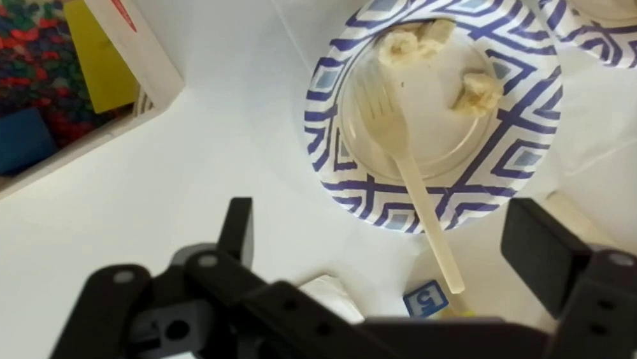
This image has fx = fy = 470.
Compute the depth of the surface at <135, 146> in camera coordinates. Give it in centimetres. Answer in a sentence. The depth is 29.4 centimeters.
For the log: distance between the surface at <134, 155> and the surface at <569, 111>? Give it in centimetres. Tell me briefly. Best guess: 28.4 centimeters.
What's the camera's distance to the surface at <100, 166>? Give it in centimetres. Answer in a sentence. The surface at <100, 166> sits about 29.6 centimeters away.
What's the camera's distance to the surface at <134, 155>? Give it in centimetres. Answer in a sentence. I'd say 29.6 centimeters.
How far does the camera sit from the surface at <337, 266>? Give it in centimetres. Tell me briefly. 34.4 centimeters.
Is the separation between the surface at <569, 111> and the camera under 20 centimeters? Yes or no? No
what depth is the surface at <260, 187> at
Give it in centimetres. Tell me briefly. Approximately 31.4 centimeters.
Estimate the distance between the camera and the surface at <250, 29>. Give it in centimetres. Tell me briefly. Looks like 27.5 centimeters.
